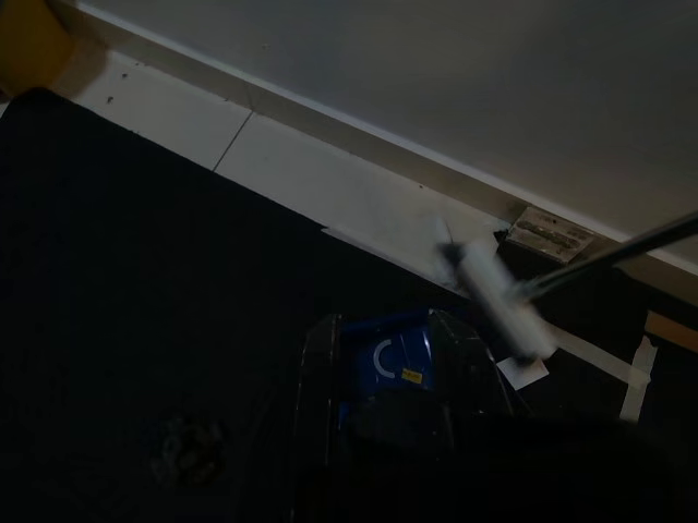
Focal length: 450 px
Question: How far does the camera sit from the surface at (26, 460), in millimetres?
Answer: 671 millimetres

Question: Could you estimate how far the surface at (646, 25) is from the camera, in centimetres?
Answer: 39.7 centimetres

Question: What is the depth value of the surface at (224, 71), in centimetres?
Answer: 77.6 centimetres

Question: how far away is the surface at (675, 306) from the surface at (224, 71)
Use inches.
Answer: 33.8 inches

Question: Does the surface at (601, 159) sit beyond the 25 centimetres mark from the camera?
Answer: yes

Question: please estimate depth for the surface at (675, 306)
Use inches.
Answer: 28.6 inches

